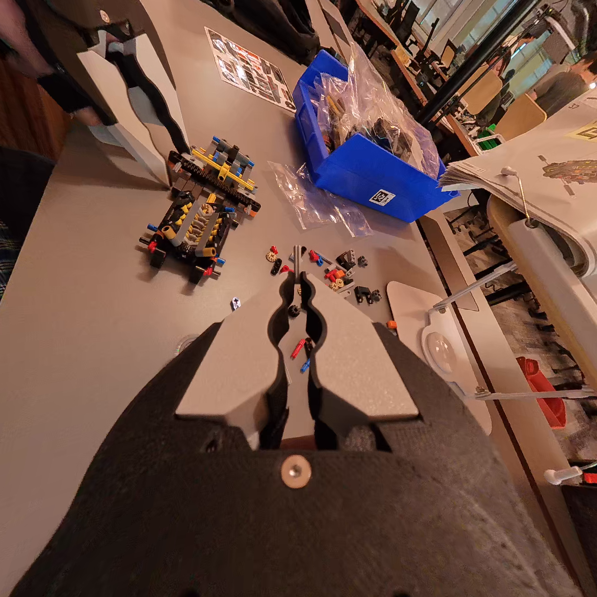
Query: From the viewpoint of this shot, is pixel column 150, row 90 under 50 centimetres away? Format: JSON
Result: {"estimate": true}
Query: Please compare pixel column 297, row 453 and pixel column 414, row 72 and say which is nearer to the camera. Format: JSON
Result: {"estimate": "pixel column 297, row 453"}
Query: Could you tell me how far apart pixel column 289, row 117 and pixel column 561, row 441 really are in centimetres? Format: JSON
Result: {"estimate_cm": 322.3}
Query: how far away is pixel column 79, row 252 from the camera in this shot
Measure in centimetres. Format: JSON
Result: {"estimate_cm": 19.2}
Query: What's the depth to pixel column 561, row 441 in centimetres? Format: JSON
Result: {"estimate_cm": 214.4}
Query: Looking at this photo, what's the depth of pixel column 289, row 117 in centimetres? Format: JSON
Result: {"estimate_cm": 46.9}
